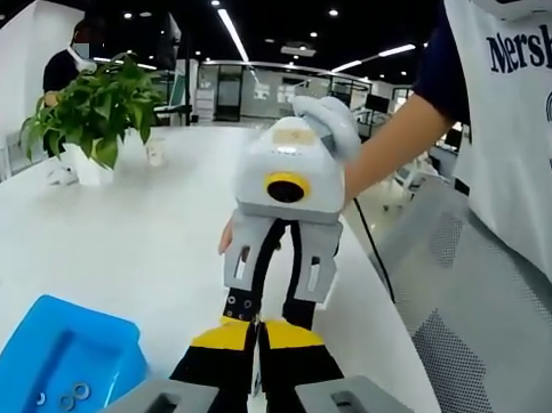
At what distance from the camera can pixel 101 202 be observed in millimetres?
427

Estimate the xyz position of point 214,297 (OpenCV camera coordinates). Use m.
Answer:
(-0.070, 0.106, 0.259)

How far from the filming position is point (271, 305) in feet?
0.855

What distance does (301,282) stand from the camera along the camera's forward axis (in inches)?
6.47

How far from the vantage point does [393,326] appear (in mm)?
238

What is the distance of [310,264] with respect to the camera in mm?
171

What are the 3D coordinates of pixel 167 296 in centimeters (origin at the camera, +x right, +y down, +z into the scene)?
(-12.5, 10.5, 24.6)

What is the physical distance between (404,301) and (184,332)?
0.288 metres

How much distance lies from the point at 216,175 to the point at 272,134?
0.535 m

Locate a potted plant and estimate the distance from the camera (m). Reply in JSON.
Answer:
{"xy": [95, 111], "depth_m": 0.378}

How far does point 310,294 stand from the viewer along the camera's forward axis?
159 millimetres

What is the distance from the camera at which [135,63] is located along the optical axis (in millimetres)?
460

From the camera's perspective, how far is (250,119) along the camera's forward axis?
5.784 metres

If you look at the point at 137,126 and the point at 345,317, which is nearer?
the point at 345,317

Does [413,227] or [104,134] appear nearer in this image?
[413,227]

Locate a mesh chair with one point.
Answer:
(479, 372)

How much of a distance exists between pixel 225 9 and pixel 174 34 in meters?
2.443

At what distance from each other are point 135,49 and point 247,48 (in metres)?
2.677
